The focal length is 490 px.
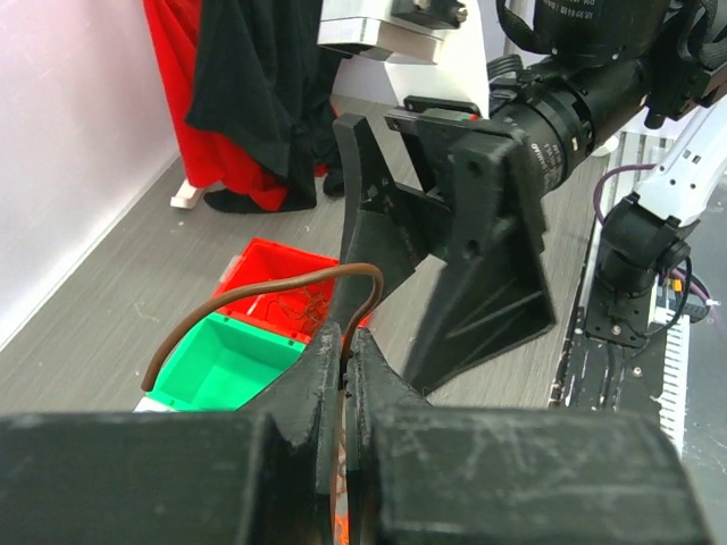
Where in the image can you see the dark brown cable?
[265,287]

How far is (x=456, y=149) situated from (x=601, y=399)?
49.0 centimetres

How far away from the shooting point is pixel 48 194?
0.696 metres

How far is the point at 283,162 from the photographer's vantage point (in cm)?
58.3

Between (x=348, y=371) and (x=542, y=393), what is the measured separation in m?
0.534

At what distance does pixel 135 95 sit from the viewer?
79.5 centimetres

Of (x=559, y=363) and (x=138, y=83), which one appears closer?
(x=559, y=363)

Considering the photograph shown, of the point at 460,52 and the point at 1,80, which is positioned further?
the point at 1,80

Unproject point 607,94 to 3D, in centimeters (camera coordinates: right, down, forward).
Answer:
(11.7, -8.5, 23.8)

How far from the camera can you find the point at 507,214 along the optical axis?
0.196m

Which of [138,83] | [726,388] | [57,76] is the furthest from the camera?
[138,83]

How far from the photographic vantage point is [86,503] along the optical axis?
0.100 feet

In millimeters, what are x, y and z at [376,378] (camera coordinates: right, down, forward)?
(2, 21, 97)

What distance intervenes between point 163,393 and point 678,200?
584mm

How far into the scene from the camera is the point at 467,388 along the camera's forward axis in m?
0.589

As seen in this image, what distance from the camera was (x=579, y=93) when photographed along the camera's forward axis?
0.232 m

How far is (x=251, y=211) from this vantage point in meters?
0.788

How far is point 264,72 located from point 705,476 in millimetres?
652
